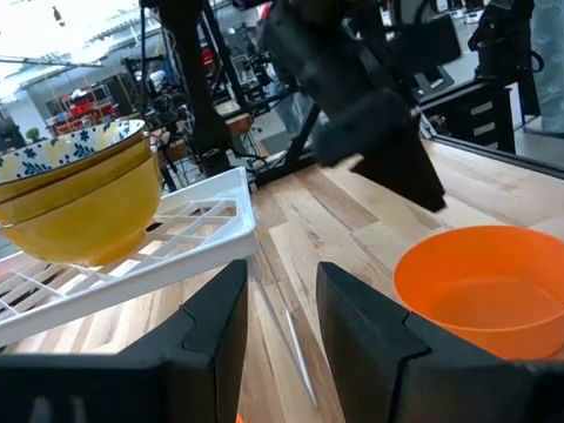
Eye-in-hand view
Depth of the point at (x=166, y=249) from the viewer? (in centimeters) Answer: Looks like 23.9 cm.
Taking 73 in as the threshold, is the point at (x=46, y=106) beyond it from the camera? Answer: Yes.
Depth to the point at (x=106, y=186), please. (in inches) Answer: 9.0 in, roughly.
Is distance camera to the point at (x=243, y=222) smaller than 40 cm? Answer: Yes.
